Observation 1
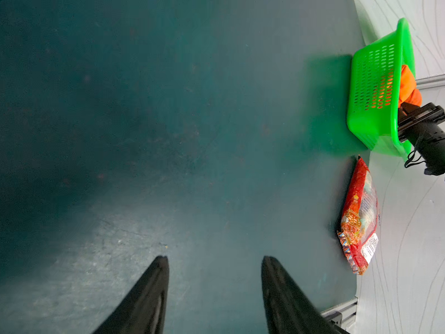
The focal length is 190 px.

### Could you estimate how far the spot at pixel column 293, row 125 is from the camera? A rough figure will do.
285 millimetres from the camera.

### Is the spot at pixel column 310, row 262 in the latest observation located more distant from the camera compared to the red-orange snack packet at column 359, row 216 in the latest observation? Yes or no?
no

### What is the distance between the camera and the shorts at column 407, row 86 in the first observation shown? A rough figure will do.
About 449 millimetres.

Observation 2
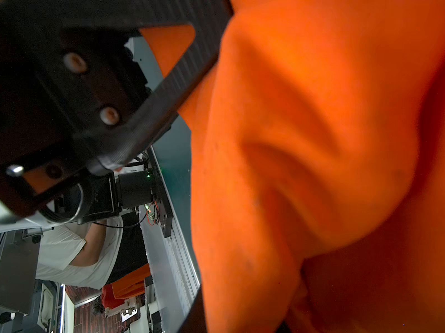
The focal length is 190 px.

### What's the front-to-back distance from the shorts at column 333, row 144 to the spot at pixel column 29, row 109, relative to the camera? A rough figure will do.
23 millimetres.

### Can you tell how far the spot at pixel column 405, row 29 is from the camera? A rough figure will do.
That's 40 millimetres.

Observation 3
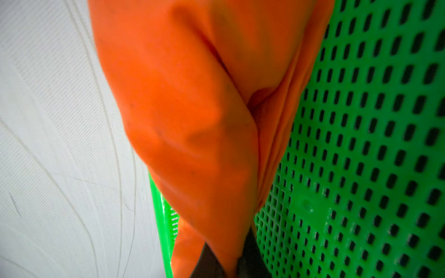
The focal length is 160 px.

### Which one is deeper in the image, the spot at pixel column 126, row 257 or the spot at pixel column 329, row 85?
The spot at pixel column 126, row 257 lies farther out.

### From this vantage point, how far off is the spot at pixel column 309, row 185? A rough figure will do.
Close to 103 millimetres.

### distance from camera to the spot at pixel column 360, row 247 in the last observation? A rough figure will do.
Looks like 82 millimetres.

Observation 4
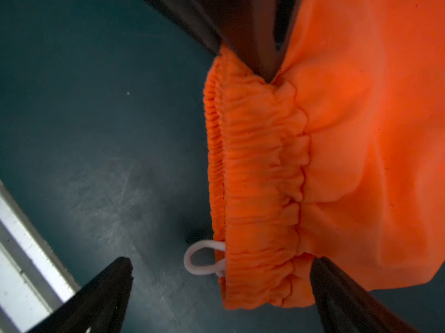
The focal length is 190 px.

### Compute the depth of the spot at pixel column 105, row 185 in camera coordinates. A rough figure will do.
Estimated at 147 millimetres.

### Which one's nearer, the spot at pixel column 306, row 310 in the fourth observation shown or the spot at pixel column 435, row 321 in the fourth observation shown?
Going with the spot at pixel column 306, row 310 in the fourth observation shown.

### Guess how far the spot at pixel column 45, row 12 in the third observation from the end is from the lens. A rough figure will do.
Somewhere near 61 millimetres.

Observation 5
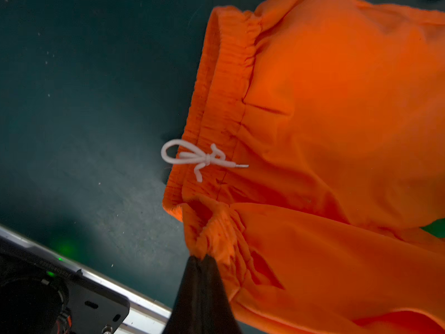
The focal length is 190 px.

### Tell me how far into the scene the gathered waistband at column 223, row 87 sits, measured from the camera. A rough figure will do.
Maybe 197 millimetres.

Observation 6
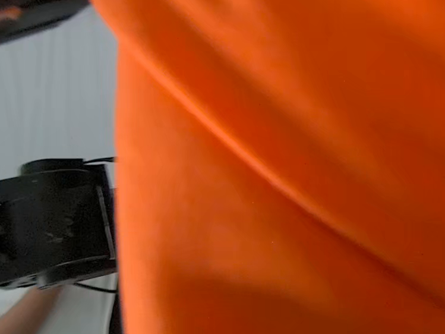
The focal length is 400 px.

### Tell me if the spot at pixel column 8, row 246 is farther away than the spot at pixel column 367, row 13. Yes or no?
yes

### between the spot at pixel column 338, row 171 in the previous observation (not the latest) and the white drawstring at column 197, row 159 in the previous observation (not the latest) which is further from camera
I'd go with the spot at pixel column 338, row 171 in the previous observation (not the latest).

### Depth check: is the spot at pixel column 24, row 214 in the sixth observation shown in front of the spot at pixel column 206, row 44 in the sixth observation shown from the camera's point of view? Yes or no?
no

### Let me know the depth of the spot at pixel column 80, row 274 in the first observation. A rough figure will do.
It's about 117 millimetres away.

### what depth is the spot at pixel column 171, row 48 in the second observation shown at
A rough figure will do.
Roughly 64 millimetres.

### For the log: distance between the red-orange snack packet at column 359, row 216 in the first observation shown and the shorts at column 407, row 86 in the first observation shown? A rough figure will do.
They're about 308 millimetres apart.

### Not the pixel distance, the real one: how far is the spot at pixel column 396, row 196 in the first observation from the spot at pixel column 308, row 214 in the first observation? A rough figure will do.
Roughly 492 millimetres in a straight line.

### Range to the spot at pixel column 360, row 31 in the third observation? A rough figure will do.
Roughly 70 millimetres from the viewpoint.

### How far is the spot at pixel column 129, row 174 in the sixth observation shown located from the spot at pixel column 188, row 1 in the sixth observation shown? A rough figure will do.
Straight line: 26 millimetres.

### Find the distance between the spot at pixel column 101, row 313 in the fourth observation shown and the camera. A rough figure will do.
Approximately 71 millimetres.

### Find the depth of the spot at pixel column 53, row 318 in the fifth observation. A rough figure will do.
Roughly 174 millimetres from the viewpoint.

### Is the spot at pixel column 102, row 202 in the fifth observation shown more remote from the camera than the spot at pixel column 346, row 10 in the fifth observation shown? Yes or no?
no

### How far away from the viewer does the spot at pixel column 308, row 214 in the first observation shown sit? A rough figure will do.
Maybe 335 millimetres.

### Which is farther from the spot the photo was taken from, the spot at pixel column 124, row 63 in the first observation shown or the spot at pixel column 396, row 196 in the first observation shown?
That would be the spot at pixel column 396, row 196 in the first observation shown.

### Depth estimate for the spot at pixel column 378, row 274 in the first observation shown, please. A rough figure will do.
About 616 millimetres from the camera.

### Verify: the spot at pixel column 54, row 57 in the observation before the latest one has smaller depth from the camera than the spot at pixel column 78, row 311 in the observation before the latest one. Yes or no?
yes

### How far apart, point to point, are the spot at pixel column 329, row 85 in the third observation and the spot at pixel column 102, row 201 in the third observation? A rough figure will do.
Roughly 328 millimetres.

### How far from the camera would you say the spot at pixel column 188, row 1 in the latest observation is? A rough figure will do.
It's 59 millimetres away.

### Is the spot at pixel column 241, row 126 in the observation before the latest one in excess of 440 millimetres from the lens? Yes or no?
no

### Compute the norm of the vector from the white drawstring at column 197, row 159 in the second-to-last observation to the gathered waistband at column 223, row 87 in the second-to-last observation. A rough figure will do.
It's about 77 millimetres.

